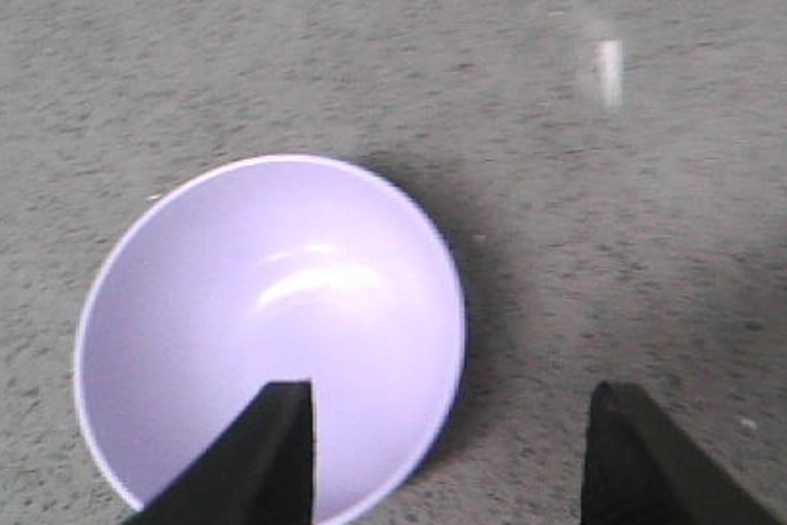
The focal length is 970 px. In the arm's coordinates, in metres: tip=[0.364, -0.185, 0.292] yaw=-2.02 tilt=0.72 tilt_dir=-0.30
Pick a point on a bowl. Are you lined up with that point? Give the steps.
Bowl: pixel (271, 304)
Spot straight below the gripper: (517, 517)
Gap right in the image: about -0.092 m
Gap up in the image: about 0.076 m
Image right, in the arm's axes = (cos(yaw), sin(yaw)) = (cos(-2.02), sin(-2.02)) = (-0.434, -0.901)
Image up, in the arm's axes = (-sin(yaw), cos(yaw)) = (0.901, -0.434)
Move = gap right * image right + gap up * image up = -0.092 * (-0.434, -0.901) + 0.076 * (0.901, -0.434) = (0.108, 0.050) m
New position = tip + move = (0.364, -0.185) + (0.108, 0.050) = (0.472, -0.135) m
Length of the move = sqrt(0.108^2 + 0.050^2) = 0.119 m
Lined up (within 0.02 m)? 0.119 >= 0.02, so no
